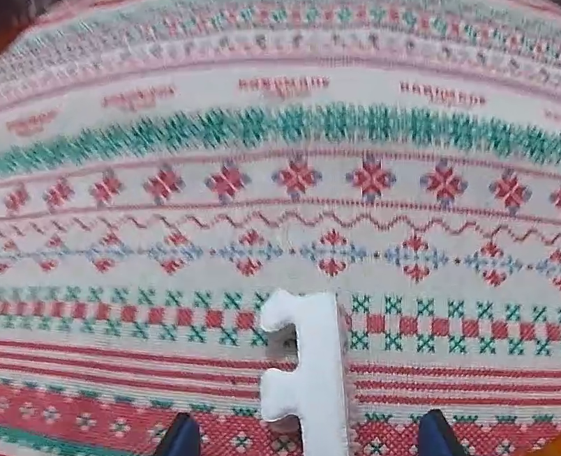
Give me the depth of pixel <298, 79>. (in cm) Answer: 19.3
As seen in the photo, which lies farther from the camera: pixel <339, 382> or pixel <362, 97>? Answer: pixel <362, 97>
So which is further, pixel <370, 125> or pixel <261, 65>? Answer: pixel <261, 65>
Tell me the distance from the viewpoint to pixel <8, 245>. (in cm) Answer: 17.9
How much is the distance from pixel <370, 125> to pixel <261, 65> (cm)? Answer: 6.6
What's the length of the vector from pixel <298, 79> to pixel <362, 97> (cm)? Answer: 3.1
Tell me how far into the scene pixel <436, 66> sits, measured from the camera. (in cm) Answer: 19.4
